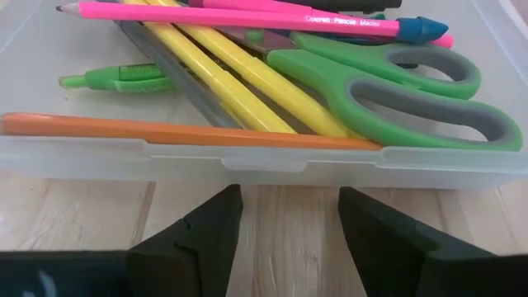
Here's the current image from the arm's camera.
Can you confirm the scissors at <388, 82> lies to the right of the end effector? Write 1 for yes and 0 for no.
1
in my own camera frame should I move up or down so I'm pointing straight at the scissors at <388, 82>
up
